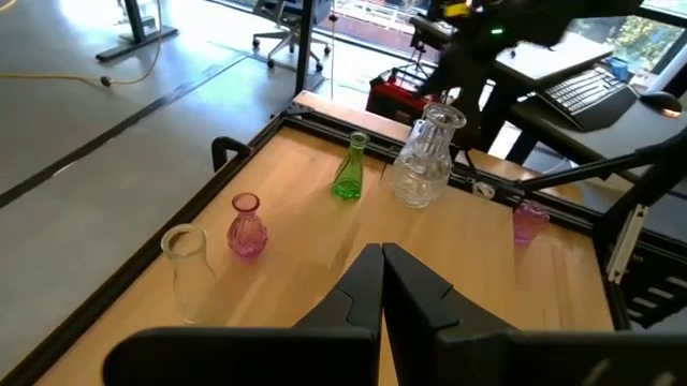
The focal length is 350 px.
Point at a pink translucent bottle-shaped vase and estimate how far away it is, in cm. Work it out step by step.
Location: (247, 234)
Endpoints: (230, 226), (264, 226)
Size in pixels = 264 - 230 = 34 px
True size ~ 4.9 cm
Depth = focal length * true size / size in pixels = 350 * 4.9 / 34 = 50.4 cm
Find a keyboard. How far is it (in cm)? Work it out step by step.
Location: (593, 98)
Endpoints: (569, 78), (617, 119)
Size in pixels = sqrt((617 - 569)**2 + (119 - 78)**2) = 63 px
True size ~ 17.7 cm
Depth = focal length * true size / size in pixels = 350 * 17.7 / 63 = 98.3 cm
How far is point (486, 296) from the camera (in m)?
0.392
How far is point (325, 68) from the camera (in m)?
2.905
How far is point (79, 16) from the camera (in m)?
2.793
